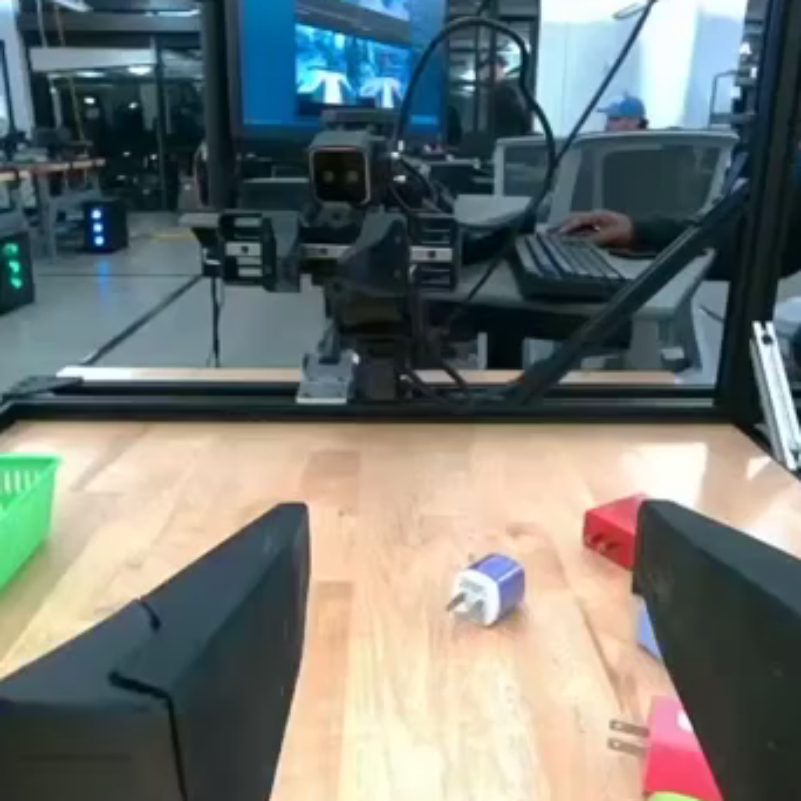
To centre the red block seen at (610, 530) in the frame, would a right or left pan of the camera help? right
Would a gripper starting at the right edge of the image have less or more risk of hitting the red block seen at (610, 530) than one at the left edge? more
